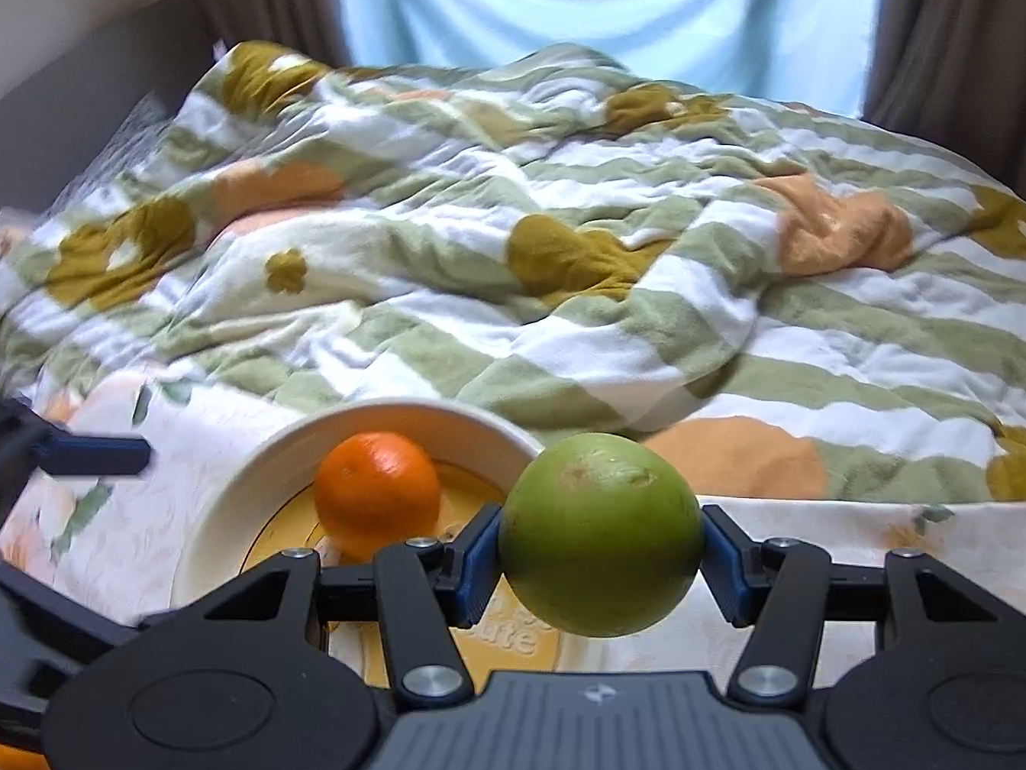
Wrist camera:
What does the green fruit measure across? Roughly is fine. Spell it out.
Forty-four millimetres
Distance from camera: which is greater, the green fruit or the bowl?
The bowl
